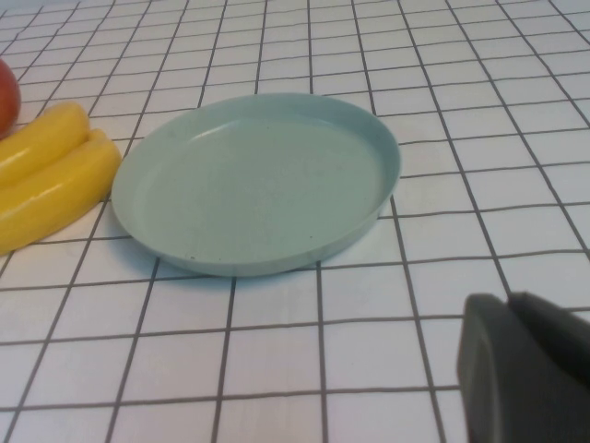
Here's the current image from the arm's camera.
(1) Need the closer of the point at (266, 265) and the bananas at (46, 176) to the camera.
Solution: The point at (266, 265) is in front.
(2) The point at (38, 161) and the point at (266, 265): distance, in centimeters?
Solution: Close to 18.2 cm.
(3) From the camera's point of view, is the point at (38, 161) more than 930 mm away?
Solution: no
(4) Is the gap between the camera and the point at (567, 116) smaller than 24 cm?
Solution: no
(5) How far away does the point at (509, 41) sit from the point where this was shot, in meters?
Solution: About 0.522 m.
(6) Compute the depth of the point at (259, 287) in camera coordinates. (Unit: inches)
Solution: That's 12.4 in.
